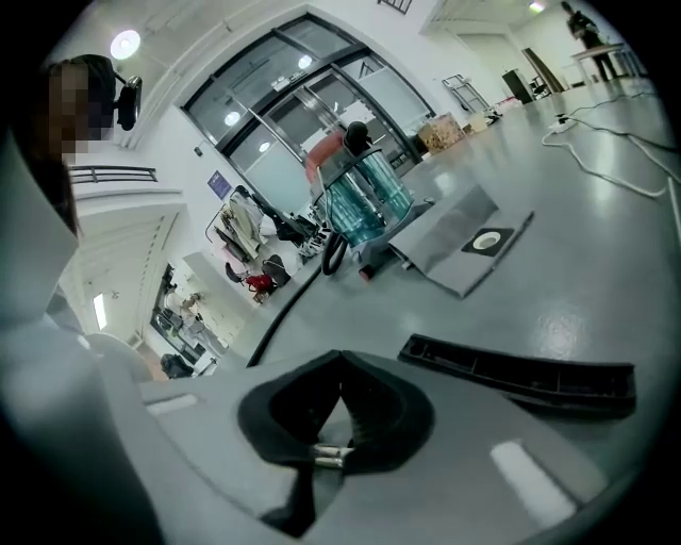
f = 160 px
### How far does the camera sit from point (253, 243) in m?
The estimated depth of point (253, 243) from the camera is 2.09m.

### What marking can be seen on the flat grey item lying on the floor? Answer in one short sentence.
It has a dark square patch with a pale ring on it.

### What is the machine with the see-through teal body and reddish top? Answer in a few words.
A vacuum cleaner

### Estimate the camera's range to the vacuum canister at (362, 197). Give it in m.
Seen from the camera, the vacuum canister at (362, 197) lies at a depth of 0.45m.

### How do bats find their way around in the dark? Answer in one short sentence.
Many bats make high-pitched sounds and listen for the echoes.

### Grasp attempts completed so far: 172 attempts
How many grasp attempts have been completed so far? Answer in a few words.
172 attempts

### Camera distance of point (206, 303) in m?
The camera depth at point (206, 303) is 2.36m.

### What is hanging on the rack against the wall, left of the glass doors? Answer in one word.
Clothes

